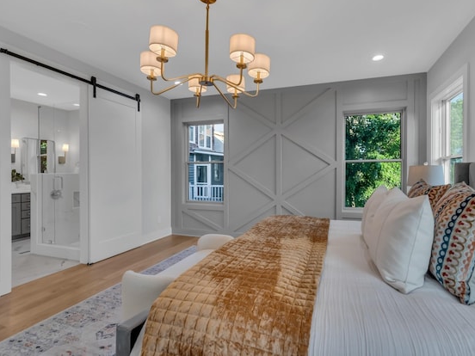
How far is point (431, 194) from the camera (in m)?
1.62
